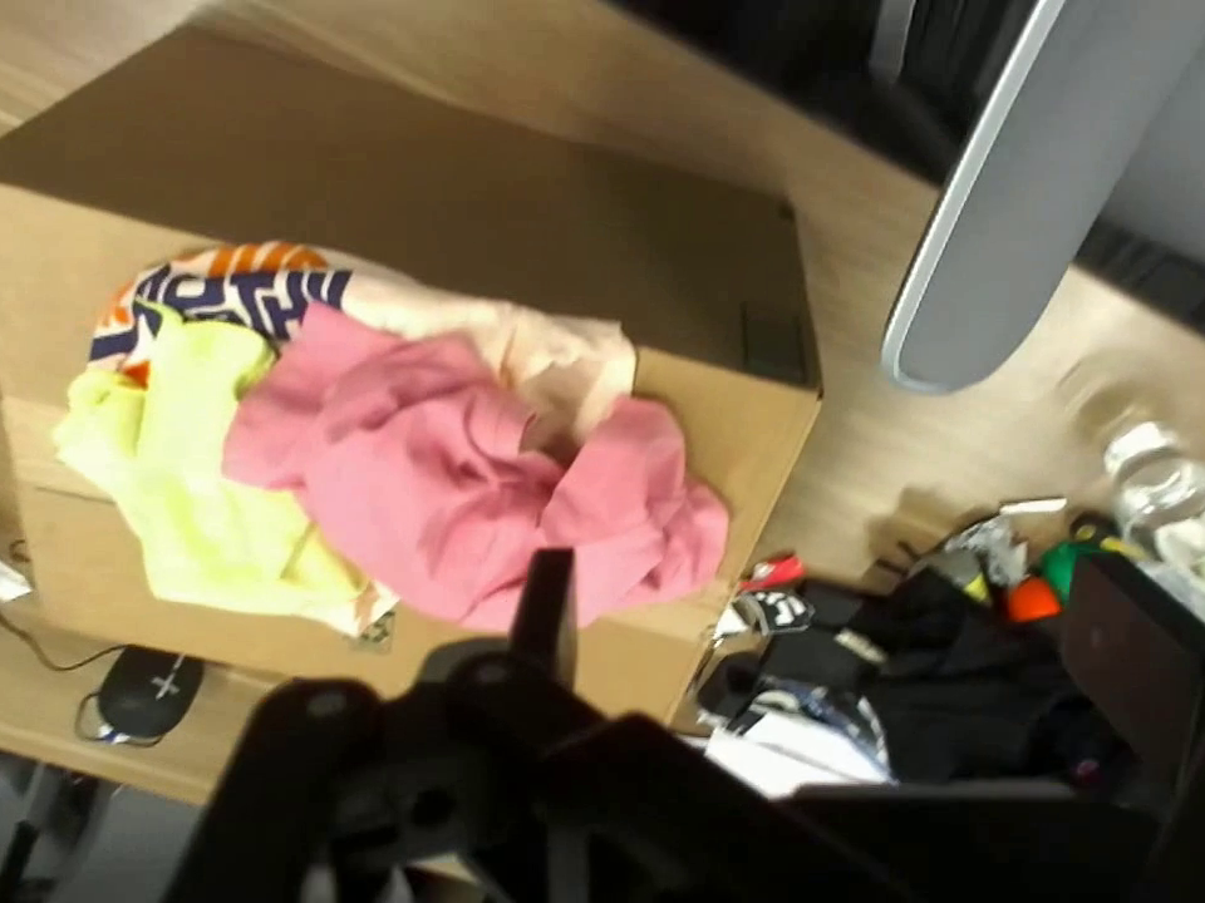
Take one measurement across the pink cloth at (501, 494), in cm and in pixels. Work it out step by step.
Physical span ≈ 27.0 cm
Edge pixels: (240, 404), (715, 568)
Span in the image = sqrt((715 - 240)^2 + (568 - 404)^2) = 503 px
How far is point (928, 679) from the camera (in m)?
0.921
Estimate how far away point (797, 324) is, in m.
0.564
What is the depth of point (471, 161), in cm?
61.5
